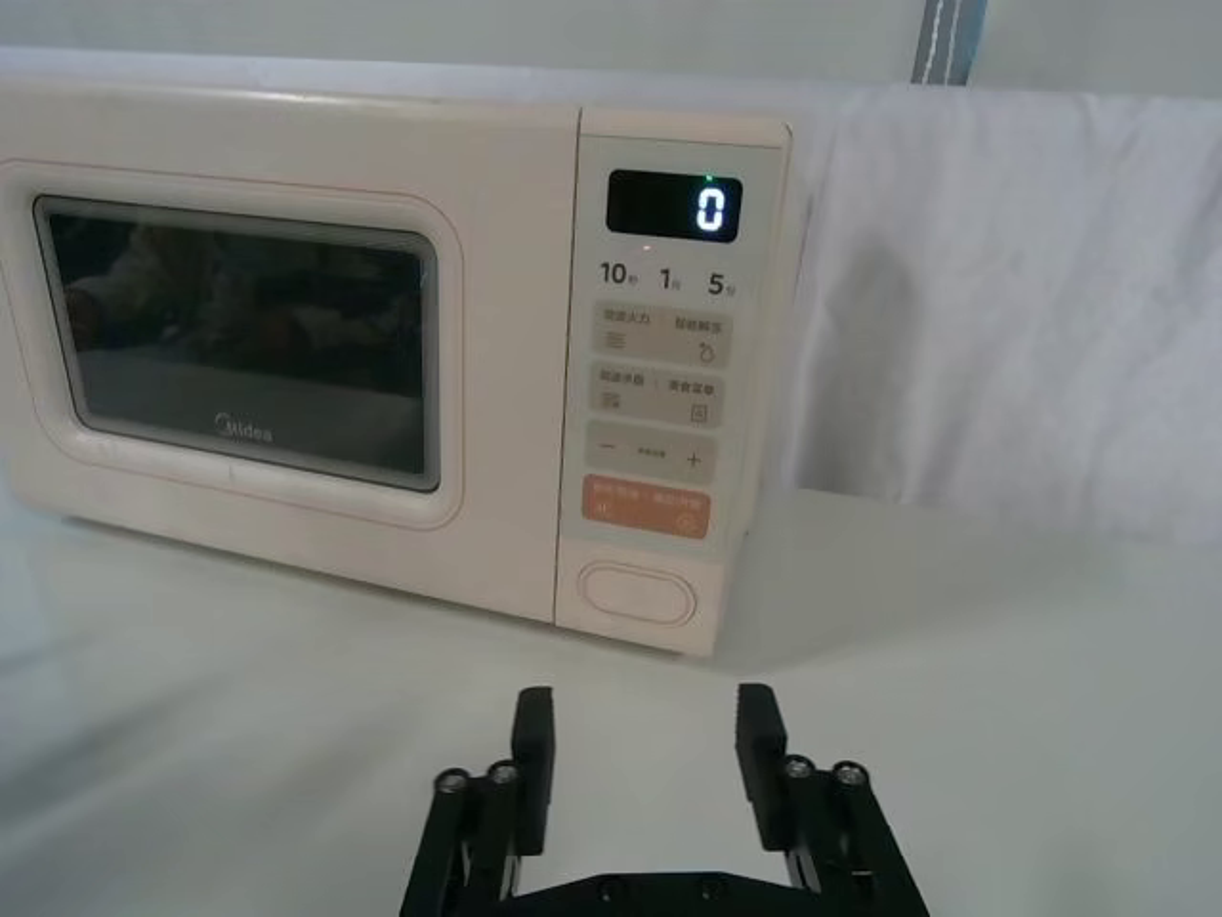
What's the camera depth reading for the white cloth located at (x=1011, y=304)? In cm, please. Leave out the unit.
58.0
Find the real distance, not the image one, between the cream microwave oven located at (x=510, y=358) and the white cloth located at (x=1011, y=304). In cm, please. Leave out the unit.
44.0
